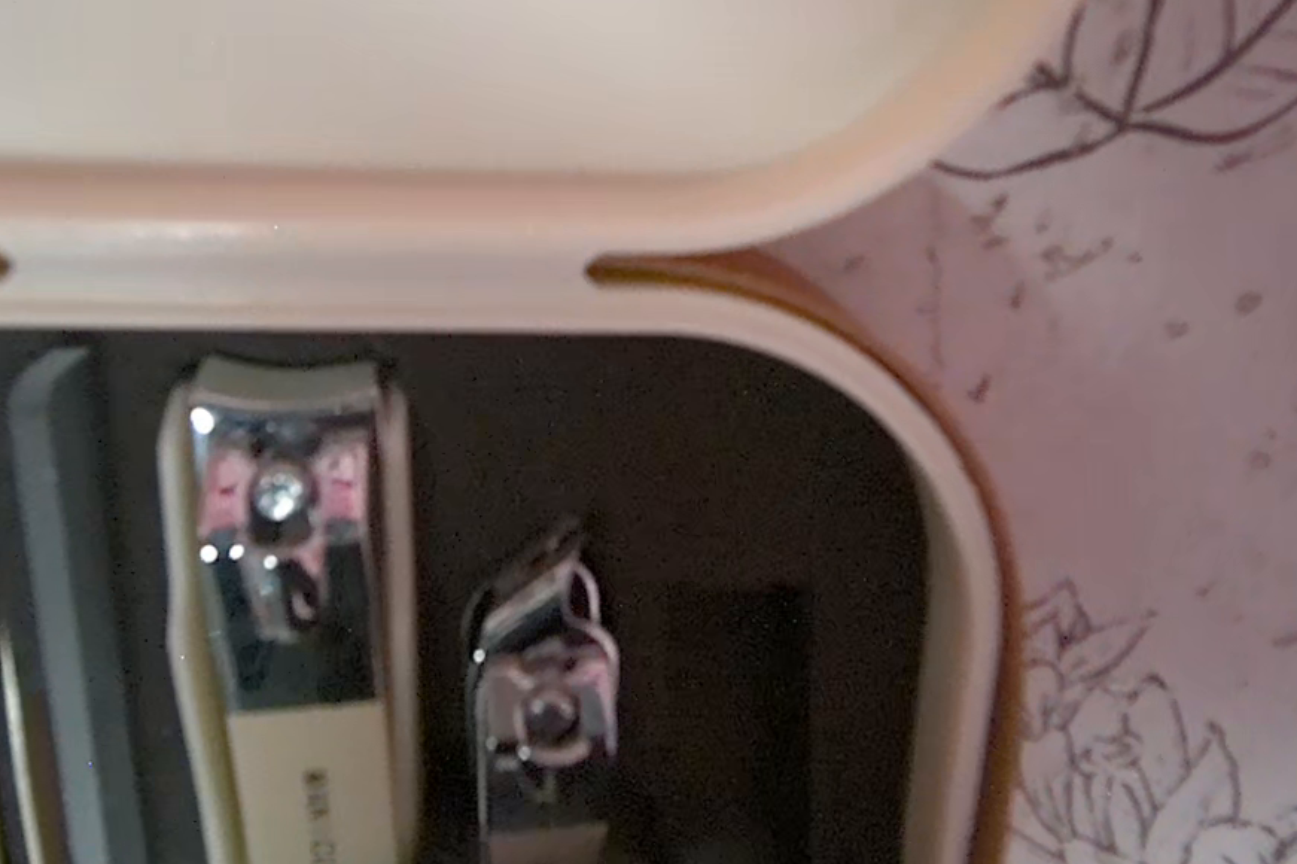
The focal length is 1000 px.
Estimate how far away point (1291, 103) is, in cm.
8.6
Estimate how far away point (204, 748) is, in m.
0.083
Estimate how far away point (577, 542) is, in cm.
8.3
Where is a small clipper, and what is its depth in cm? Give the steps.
Pixel: (545, 657)
Edge pixels: (478, 791), (609, 791)
Apparent size = 609 - 478 = 131 px
True size ≈ 1.1 cm
Distance from the camera = focal length * true size / apparent size = 1000 * 1.1 / 131 = 8.4 cm
